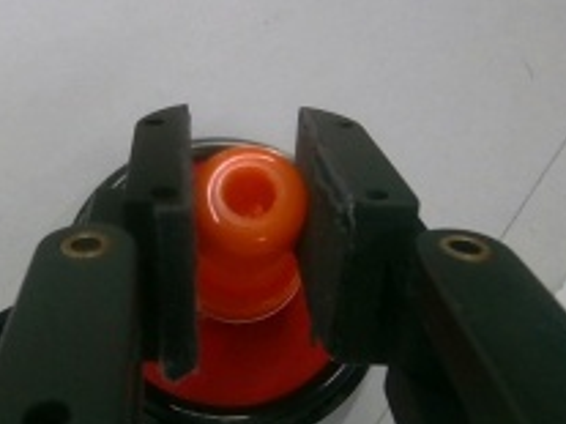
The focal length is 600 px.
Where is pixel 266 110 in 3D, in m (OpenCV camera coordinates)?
(-0.005, -0.027, 0.162)

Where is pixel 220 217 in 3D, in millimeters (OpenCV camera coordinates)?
(-11, 1, 97)

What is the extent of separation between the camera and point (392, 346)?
8.5 cm

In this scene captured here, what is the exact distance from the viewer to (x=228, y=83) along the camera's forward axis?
164 mm

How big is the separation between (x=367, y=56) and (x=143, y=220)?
120 millimetres

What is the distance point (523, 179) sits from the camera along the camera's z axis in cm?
16.6

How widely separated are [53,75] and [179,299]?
10.4cm

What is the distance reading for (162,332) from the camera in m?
0.079

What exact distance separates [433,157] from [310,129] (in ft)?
0.231

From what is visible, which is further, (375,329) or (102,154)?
(102,154)

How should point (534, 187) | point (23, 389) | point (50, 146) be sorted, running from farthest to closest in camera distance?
point (534, 187) → point (50, 146) → point (23, 389)

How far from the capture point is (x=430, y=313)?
71 millimetres

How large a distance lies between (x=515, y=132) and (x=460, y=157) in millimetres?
19

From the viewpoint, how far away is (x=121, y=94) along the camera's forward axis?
15.6 cm

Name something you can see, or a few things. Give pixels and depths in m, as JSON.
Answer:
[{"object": "red dish", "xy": [239, 378], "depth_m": 0.115}, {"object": "orange knob", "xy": [250, 206], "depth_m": 0.101}]

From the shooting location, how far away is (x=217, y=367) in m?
0.115

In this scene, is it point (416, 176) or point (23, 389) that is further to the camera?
point (416, 176)

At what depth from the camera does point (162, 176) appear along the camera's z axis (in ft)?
0.266
